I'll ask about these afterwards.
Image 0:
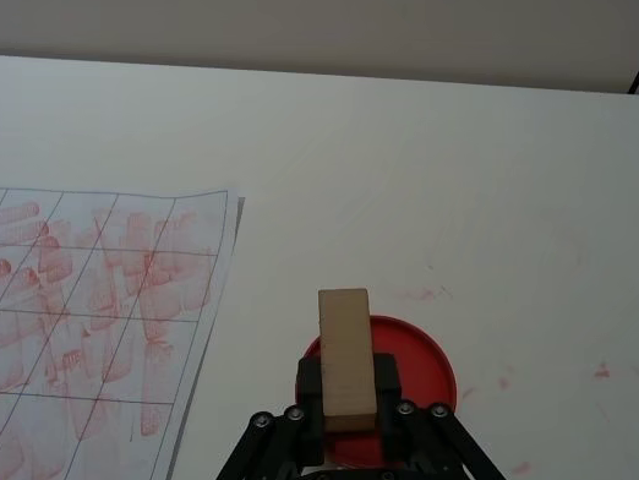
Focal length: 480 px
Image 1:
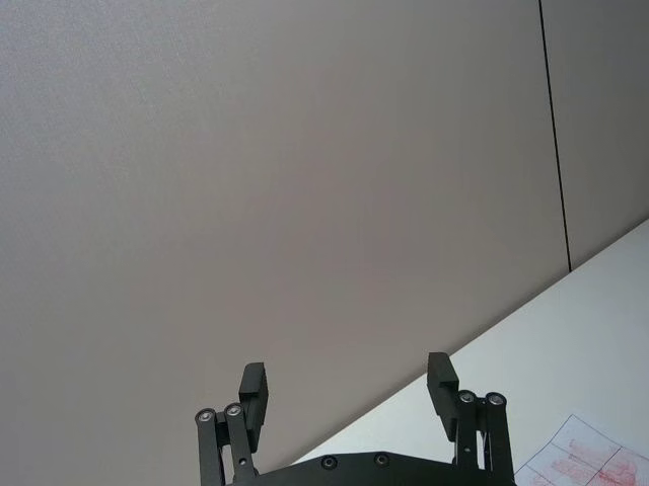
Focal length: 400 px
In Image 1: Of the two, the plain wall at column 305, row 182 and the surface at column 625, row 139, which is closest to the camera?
plain wall at column 305, row 182
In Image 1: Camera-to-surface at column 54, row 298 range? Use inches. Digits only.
11.0
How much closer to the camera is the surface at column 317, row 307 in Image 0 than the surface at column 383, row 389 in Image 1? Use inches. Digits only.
7.6
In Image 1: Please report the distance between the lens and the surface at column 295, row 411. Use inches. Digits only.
15.0
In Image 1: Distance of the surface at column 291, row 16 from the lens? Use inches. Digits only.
12.7
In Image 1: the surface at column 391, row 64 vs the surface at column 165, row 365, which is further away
surface at column 391, row 64
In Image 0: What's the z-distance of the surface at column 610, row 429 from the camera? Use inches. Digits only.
7.5
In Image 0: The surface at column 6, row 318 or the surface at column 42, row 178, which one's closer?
surface at column 6, row 318
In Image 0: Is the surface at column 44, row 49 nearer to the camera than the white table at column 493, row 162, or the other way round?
white table at column 493, row 162
